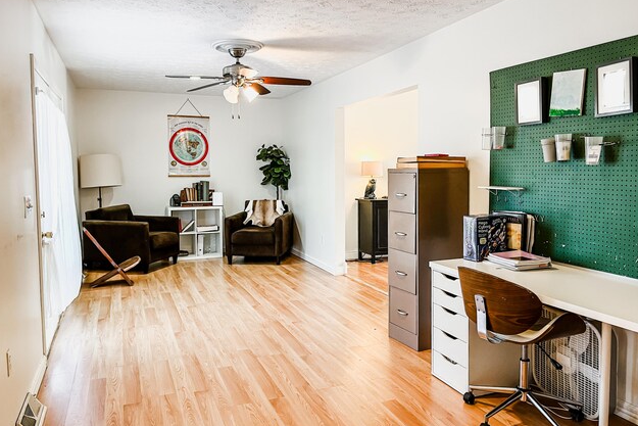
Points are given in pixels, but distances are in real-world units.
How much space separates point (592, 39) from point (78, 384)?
3567mm

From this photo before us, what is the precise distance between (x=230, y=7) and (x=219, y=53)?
4.63ft

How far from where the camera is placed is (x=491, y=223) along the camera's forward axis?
122 inches

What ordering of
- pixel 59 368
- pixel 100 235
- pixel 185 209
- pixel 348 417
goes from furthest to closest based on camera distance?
1. pixel 185 209
2. pixel 100 235
3. pixel 59 368
4. pixel 348 417

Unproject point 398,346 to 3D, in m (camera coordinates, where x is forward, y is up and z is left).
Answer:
(3.69, -0.99, -0.59)

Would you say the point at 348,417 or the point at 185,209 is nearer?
the point at 348,417

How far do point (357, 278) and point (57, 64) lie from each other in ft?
12.8

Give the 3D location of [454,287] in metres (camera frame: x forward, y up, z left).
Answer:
(2.94, -0.44, -0.80)

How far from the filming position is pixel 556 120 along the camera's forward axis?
2.94 m

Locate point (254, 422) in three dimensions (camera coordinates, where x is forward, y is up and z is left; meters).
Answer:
(2.58, -1.08, 0.33)

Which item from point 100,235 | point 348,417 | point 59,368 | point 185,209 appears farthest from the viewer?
point 185,209

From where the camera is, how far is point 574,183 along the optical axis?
2.85 metres

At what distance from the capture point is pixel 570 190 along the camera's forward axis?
2878 mm

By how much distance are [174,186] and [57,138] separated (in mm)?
3139

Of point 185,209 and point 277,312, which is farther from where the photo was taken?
point 185,209

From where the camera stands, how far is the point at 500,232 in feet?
10.3

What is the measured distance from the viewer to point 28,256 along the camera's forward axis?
2951 mm

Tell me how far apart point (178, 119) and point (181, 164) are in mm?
691

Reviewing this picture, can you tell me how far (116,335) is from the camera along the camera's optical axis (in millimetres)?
3987

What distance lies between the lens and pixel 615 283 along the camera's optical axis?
8.21 feet

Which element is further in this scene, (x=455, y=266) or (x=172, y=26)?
(x=172, y=26)

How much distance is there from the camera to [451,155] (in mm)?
3900

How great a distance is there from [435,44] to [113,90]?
195 inches
